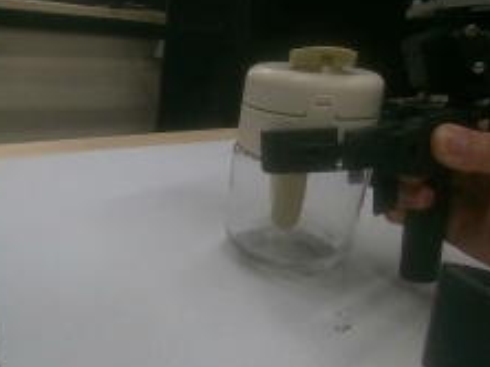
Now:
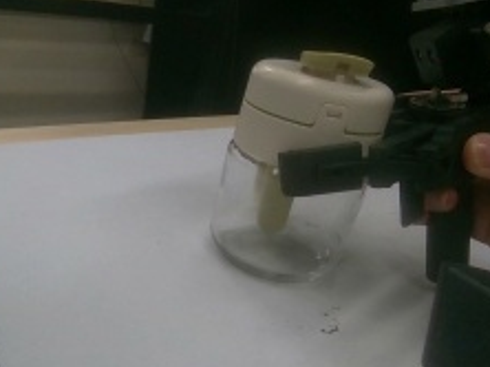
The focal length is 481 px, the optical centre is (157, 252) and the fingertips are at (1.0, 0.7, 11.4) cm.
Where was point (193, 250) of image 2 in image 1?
[204, 251]
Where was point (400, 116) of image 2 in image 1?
[389, 116]
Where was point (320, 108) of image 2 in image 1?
[309, 98]
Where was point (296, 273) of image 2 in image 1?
[309, 269]
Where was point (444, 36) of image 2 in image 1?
[429, 38]
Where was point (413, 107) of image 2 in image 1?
[398, 106]
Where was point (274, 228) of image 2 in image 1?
[289, 225]
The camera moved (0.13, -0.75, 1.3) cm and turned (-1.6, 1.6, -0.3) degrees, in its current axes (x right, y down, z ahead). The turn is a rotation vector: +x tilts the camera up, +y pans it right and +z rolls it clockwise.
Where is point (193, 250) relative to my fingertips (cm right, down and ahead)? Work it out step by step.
Match in image 1: (204, 251)
Lens distortion: small, but the point shifts too little to triangulate reliably
Depth ~ 30.5 cm
Right of the camera = (x - centre x) * depth / focal length = (193 - 157) * 30.5 / 481 = 2.3 cm
Down from the camera = (y - centre y) * depth / focal length = (250 - 252) * 30.5 / 481 = -0.1 cm
From the fingertips = (right, down, depth) - fingertips = (2.3, -0.1, 30.5) - (1.0, 0.7, 11.4) = (1.3, -0.8, 19.1) cm
Between the fingers? no
